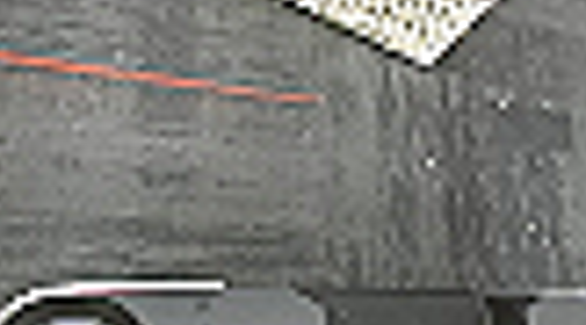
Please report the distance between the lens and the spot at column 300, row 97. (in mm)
Approximately 869 mm.
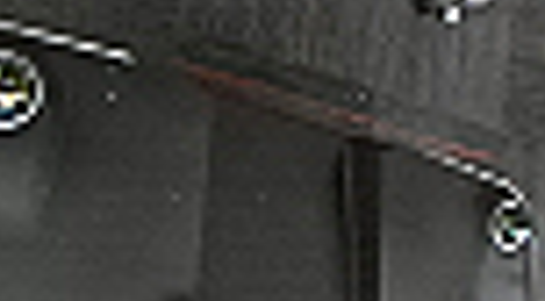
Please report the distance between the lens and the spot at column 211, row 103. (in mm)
Approximately 542 mm.
